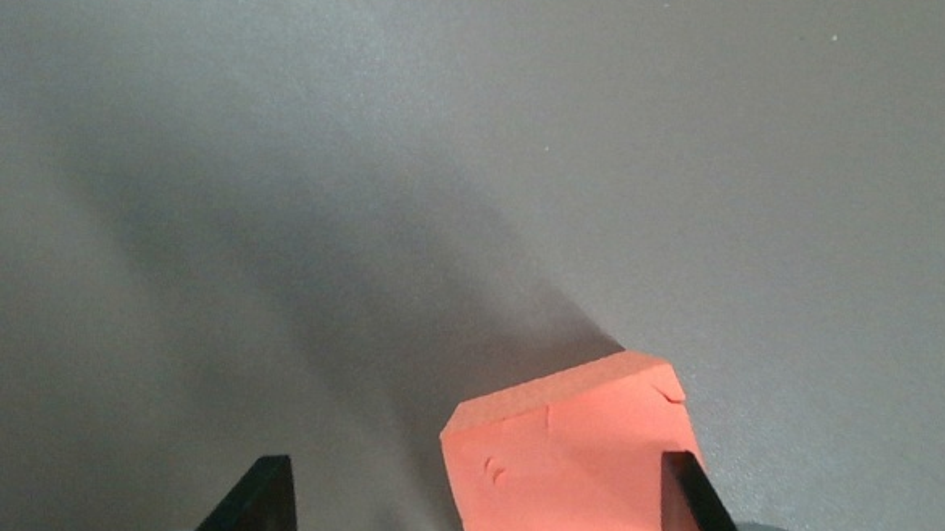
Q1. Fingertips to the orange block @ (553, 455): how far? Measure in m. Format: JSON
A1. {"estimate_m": 0.025}

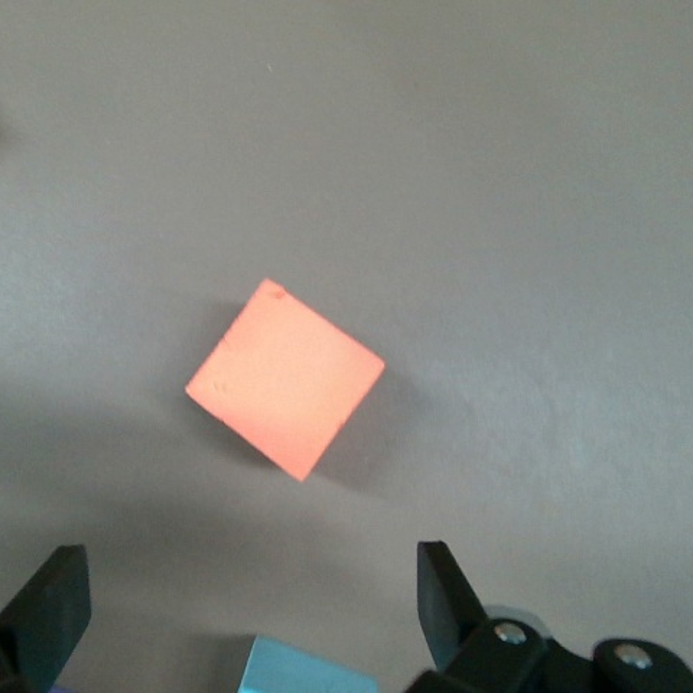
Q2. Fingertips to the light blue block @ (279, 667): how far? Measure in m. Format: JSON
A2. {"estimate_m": 0.121}

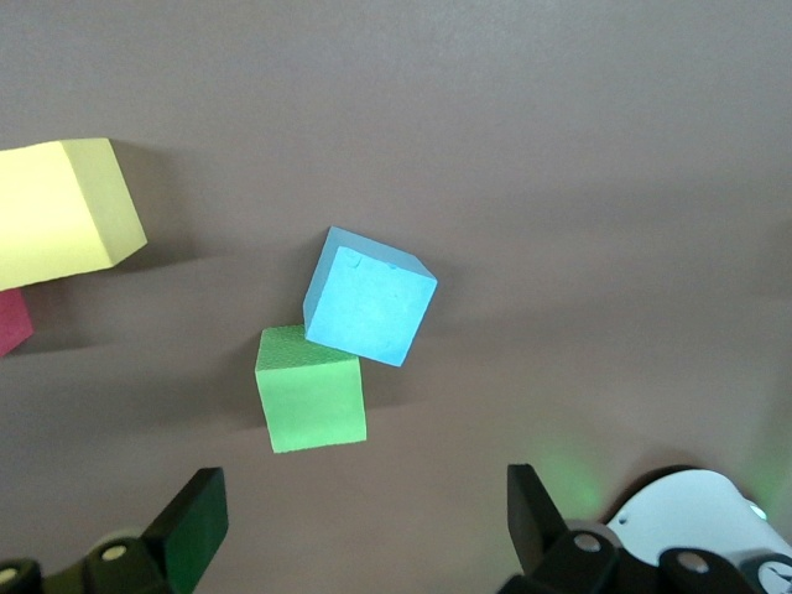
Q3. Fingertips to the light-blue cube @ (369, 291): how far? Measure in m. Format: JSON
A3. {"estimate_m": 0.124}

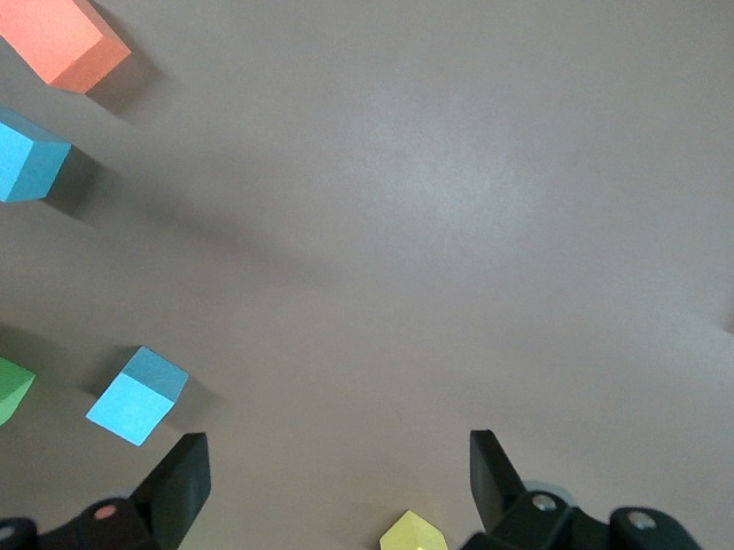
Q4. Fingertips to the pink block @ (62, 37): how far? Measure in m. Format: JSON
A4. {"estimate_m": 0.376}

